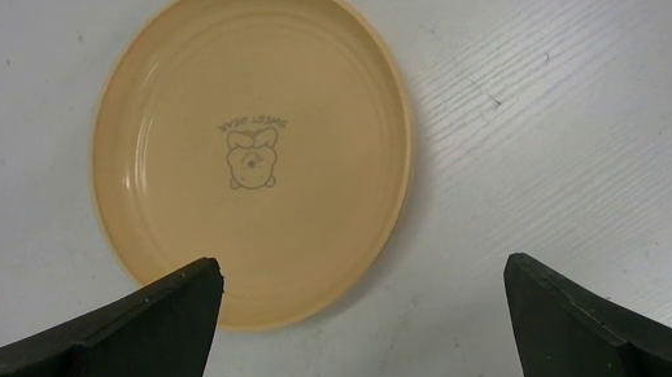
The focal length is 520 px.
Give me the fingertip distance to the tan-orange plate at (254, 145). About 174 mm from the tan-orange plate at (254, 145).
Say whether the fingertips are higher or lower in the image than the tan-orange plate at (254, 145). The fingertips are lower in the image.
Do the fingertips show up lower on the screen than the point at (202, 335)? No.
